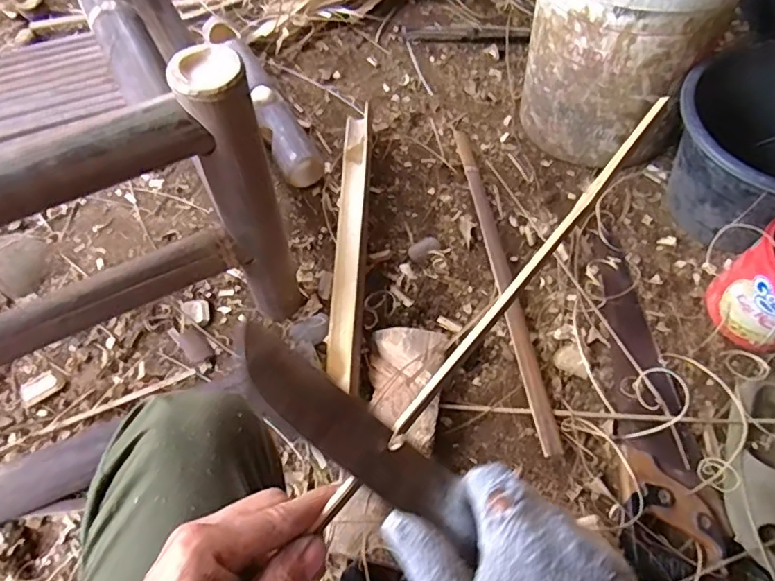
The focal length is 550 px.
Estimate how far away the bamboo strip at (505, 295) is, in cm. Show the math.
Opposite edges: (669, 98), (314, 531)
Real span ≈ 33.4 cm
Span in pixels = √((669 - 314)² + (531 - 98)²) = 560 px
Depth = focal length × real span / span in pixels = 550 × 33.4 / 560 = 32.8 cm
